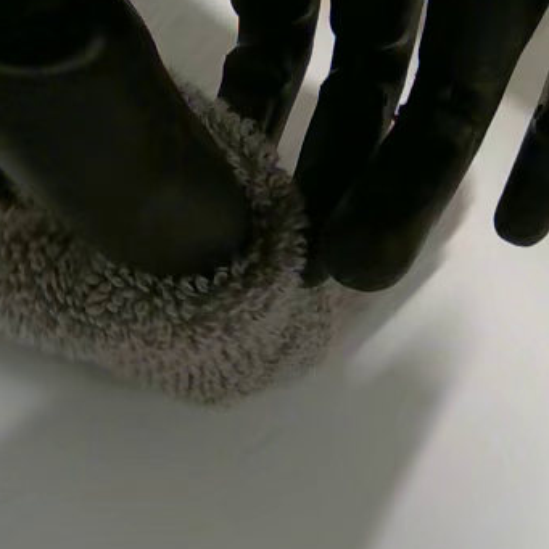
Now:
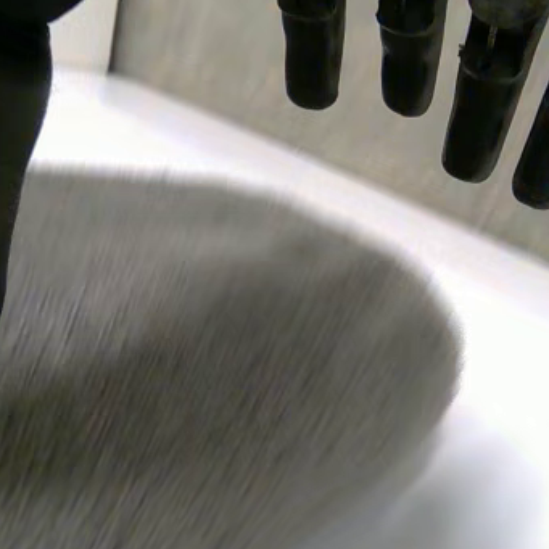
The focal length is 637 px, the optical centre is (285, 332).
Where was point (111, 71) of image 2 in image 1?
out of view
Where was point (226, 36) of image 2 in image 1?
out of view
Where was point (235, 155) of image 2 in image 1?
out of view
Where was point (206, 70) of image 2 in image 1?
out of view
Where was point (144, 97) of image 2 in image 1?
out of view
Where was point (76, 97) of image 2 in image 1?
out of view
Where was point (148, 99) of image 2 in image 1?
out of view
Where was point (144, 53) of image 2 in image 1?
out of view
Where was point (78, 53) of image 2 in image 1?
out of view
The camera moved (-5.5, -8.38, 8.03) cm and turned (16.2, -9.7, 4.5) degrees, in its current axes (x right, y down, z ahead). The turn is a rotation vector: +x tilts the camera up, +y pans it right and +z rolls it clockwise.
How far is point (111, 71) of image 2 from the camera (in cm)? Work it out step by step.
In image 1: out of view, so can't triangulate
Depth by eye ~ 88.2 cm
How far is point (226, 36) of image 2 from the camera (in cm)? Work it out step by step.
In image 1: out of view, so can't triangulate
Depth by eye ~ 76.3 cm
